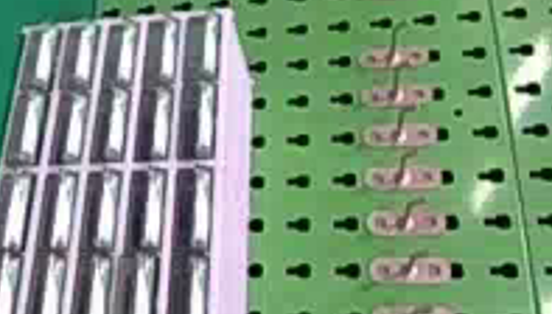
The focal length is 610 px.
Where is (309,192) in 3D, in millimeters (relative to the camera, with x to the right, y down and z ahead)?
(34, 38, 668)

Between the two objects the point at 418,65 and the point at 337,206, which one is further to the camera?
the point at 418,65

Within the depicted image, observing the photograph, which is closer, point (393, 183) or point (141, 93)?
point (141, 93)

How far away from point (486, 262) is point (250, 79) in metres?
0.324

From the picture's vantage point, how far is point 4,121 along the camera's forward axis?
1.875ft

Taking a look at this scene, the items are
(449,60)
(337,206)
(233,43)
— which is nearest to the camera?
(233,43)

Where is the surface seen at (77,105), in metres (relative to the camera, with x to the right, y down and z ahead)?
(-0.190, -0.050, 0.560)

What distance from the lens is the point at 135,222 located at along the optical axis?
516 mm

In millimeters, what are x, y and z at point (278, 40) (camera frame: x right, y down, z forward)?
(1, -142, 747)

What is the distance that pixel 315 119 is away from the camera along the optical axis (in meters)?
0.701

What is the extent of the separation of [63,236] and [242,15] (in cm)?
38.6

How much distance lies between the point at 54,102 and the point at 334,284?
13.10 inches

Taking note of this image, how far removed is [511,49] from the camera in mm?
709

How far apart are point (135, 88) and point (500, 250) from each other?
1.280ft

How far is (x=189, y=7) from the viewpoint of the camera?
793 mm

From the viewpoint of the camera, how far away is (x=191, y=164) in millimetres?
528

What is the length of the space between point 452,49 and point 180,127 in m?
0.347

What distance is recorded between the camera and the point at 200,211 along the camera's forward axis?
506 millimetres

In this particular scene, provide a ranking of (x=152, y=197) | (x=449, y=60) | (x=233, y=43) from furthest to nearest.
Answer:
(x=449, y=60)
(x=233, y=43)
(x=152, y=197)

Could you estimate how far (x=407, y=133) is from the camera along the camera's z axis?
0.683 metres

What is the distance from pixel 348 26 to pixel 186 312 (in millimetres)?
427

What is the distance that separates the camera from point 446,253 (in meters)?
0.628

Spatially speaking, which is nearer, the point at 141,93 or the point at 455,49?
the point at 141,93
